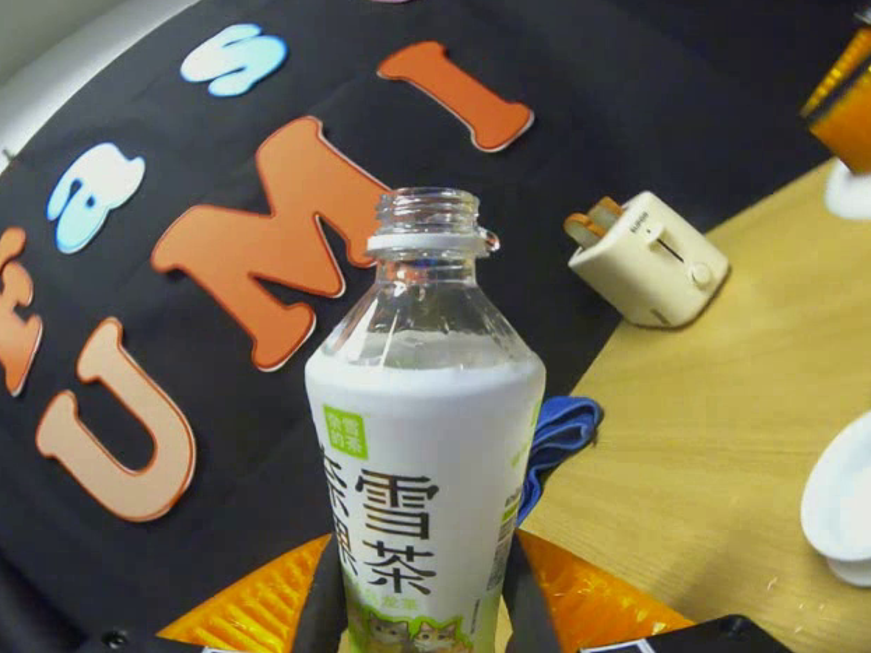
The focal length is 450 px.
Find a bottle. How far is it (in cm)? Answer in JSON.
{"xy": [424, 376], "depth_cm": 8.5}
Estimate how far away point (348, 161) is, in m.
0.527
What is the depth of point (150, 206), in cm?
49.3
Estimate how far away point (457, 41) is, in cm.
55.5
